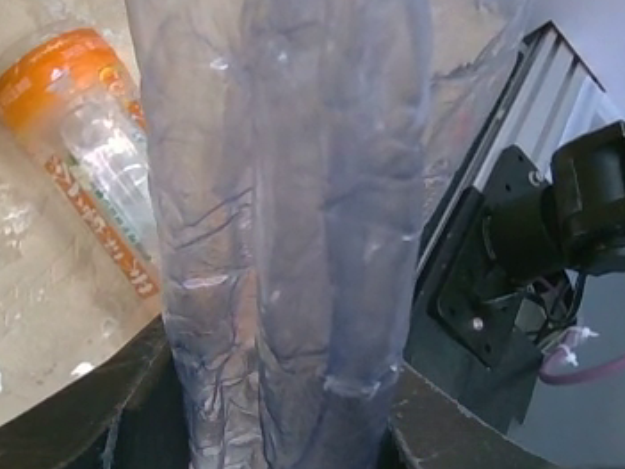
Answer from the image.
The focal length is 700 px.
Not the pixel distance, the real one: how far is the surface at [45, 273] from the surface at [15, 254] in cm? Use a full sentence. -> distance from the surface at [45, 273] to the surface at [15, 254] is roughly 1.8cm
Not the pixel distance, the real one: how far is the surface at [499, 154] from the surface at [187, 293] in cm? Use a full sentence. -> distance from the surface at [499, 154] to the surface at [187, 293] is roughly 53.9cm
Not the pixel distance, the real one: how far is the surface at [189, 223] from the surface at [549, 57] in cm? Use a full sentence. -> distance from the surface at [189, 223] to the surface at [549, 57] is roughly 68.6cm
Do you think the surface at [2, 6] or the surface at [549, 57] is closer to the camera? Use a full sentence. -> Comparing how far the surface at [2, 6] and the surface at [549, 57] are from the camera, the nearer is the surface at [2, 6].
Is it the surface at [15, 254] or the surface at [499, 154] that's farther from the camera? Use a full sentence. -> Checking the surface at [15, 254] against the surface at [499, 154], the farther from the camera turns out to be the surface at [499, 154].
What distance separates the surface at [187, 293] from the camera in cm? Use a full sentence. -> The depth at the surface at [187, 293] is 9.8cm.
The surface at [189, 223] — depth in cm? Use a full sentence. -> The surface at [189, 223] is at a depth of 9.2cm.
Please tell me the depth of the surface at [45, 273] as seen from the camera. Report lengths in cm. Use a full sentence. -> By my estimate, the surface at [45, 273] is 34.9cm from the camera.
